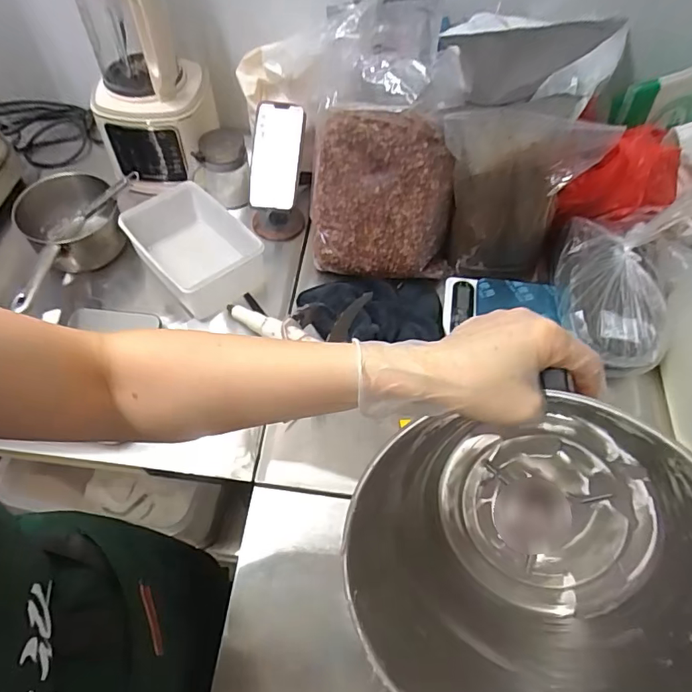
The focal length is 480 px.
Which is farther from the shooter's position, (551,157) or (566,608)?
(551,157)

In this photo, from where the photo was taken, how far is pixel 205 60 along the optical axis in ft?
3.010

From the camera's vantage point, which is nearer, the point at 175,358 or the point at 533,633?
the point at 175,358

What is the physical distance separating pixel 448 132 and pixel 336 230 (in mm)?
205

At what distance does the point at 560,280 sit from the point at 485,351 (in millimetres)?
505

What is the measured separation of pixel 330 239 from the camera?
77.8cm

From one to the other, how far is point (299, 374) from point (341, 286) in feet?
1.641

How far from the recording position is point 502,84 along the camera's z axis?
0.636 meters

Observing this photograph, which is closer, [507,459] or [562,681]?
[562,681]

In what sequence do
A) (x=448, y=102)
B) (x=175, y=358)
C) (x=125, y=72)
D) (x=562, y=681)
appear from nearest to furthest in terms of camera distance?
(x=175, y=358) < (x=562, y=681) < (x=448, y=102) < (x=125, y=72)

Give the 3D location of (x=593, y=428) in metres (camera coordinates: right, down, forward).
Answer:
(0.264, 0.092, 0.525)

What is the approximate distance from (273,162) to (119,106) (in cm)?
27.1

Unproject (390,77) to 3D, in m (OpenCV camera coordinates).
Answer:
(0.055, -0.342, 0.662)

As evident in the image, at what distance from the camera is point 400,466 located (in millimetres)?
433

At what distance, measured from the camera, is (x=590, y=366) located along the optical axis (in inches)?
12.81

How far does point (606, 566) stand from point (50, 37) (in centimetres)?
125.9

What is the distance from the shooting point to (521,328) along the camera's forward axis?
31.7 centimetres

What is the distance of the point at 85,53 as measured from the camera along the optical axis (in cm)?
96.5

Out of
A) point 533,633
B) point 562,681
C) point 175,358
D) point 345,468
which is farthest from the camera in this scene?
point 345,468

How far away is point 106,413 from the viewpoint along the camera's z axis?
30.7 cm

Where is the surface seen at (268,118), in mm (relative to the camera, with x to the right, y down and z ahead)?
(-127, -359, 805)

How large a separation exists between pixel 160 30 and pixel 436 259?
553 mm

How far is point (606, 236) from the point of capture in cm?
74.3
